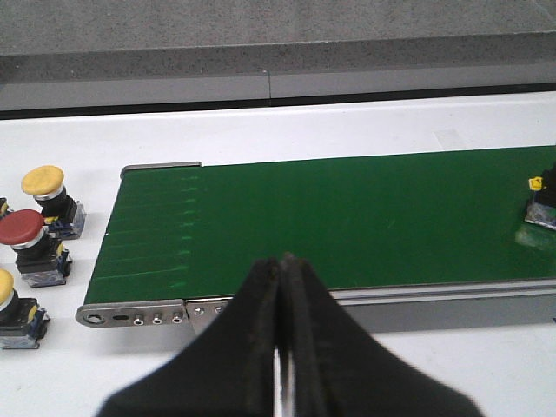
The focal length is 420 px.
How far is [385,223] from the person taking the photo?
0.36 metres

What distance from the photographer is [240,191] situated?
399 mm

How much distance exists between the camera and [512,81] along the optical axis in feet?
1.99

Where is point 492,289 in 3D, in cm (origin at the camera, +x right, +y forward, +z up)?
(16.1, 32.4, -7.6)

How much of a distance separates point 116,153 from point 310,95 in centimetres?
27.5

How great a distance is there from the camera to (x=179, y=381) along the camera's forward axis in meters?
0.06

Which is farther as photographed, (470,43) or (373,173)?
(470,43)

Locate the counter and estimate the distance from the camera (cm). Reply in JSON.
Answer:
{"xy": [347, 117], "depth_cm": 58.9}

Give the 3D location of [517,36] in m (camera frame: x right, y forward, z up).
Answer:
(0.302, 0.545, 0.193)

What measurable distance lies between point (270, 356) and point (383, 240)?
0.944 feet

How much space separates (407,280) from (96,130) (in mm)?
457

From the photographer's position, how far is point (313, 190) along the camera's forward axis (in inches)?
15.59

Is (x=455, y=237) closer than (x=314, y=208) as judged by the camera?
Yes

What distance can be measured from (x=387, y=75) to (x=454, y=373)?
0.39 meters

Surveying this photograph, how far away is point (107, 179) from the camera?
51.5 centimetres

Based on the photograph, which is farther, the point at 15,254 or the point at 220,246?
the point at 15,254

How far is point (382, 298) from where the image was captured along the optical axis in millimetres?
326

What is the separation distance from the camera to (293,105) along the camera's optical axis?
614 millimetres
